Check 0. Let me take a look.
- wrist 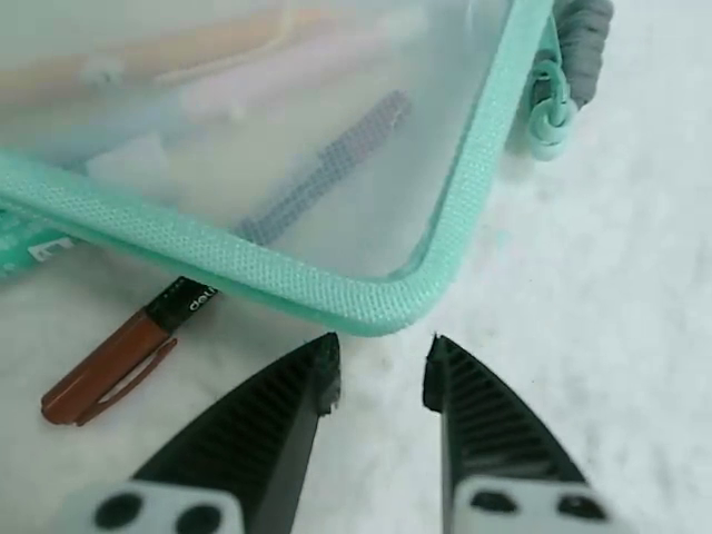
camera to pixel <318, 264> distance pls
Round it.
16 centimetres.
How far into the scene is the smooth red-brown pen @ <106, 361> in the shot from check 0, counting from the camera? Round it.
15 centimetres.
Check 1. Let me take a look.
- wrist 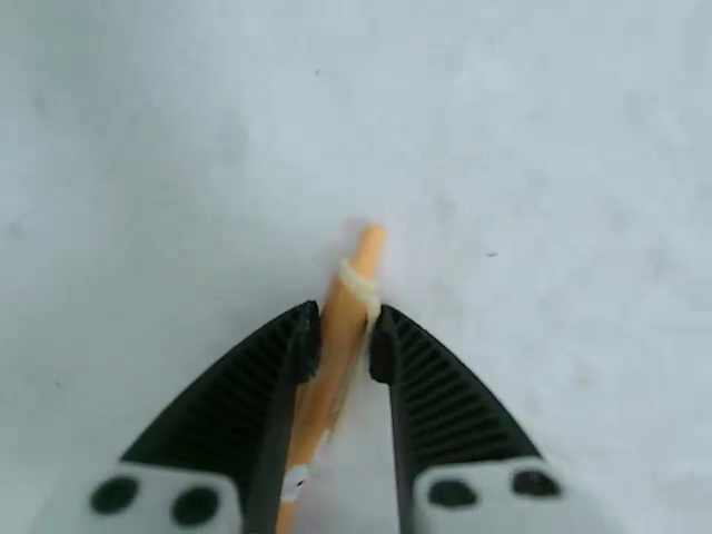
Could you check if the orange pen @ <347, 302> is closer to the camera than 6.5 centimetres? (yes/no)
No.
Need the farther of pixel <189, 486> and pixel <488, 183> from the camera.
Pixel <488, 183>.
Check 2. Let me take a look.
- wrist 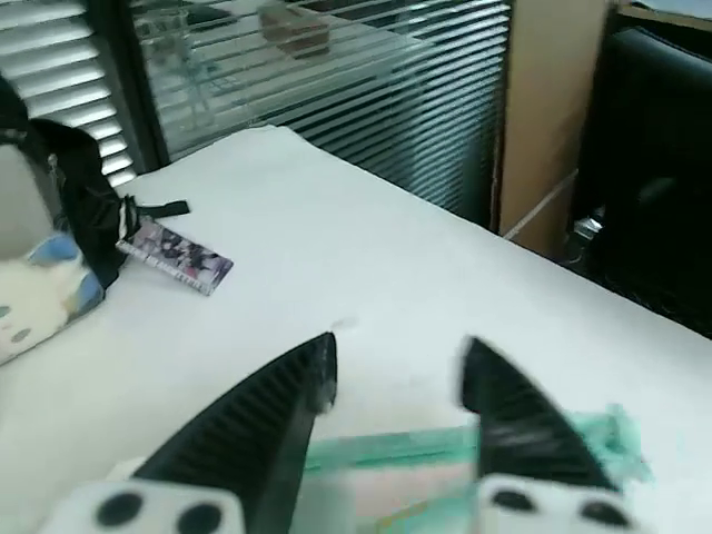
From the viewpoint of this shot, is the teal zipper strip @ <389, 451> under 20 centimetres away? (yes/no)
No.
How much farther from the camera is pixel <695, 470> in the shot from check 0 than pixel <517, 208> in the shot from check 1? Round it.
3 centimetres.
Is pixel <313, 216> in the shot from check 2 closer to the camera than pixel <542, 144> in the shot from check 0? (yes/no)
No.
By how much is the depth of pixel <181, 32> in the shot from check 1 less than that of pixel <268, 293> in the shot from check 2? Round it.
35 centimetres.
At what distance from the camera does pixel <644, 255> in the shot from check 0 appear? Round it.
17 centimetres.
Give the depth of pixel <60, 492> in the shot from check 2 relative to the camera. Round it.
33 centimetres.
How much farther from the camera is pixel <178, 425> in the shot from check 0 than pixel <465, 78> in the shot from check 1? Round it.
4 centimetres.
